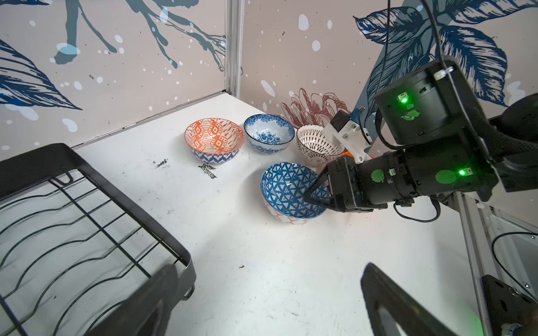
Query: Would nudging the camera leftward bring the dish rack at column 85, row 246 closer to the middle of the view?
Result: yes
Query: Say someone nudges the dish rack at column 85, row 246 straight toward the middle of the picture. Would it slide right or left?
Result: right
